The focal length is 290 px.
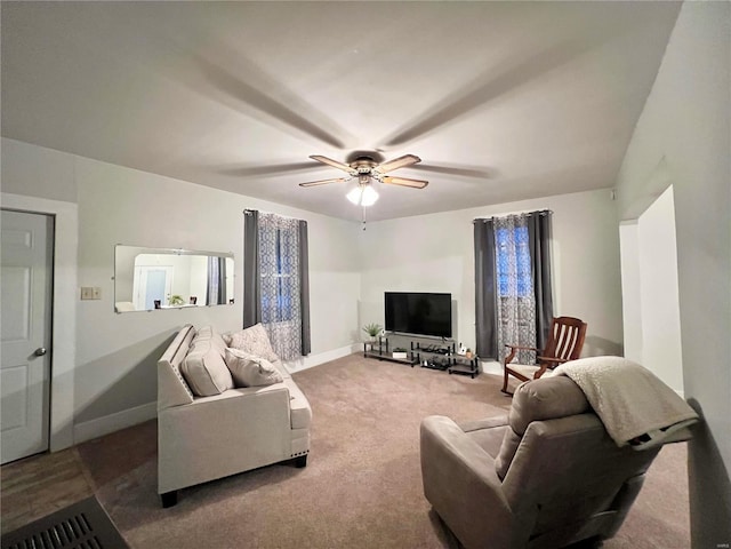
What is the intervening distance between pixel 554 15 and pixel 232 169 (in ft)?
9.09

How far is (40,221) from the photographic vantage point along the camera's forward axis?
8.25ft

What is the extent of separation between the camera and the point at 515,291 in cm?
420

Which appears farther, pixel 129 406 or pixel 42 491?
pixel 129 406

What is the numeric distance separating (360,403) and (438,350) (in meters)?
1.93

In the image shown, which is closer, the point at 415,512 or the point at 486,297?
the point at 415,512

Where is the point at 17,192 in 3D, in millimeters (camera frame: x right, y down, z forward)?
(-2818, -662, 2369)

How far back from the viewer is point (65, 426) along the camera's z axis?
256cm

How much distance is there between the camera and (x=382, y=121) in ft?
6.81

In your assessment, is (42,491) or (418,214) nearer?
(42,491)

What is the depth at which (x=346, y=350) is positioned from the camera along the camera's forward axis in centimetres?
549

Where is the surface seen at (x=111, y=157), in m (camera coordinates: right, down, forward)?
(-2.33, -1.07, 2.68)

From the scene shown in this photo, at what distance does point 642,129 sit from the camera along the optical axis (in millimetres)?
2031

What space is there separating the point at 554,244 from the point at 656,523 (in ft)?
10.2

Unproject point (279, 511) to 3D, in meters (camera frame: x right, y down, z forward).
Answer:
(-0.53, 1.46, 1.80)

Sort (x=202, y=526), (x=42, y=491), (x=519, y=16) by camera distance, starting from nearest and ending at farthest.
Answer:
1. (x=519, y=16)
2. (x=202, y=526)
3. (x=42, y=491)

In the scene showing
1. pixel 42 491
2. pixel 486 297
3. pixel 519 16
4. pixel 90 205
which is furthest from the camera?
pixel 486 297

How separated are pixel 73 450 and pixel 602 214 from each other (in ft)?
20.1

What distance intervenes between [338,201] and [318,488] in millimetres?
3390

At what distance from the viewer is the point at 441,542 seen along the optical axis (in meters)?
1.58

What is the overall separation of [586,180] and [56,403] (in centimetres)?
572

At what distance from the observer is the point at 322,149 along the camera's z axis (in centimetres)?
250

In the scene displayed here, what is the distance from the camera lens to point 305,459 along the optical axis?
226 centimetres
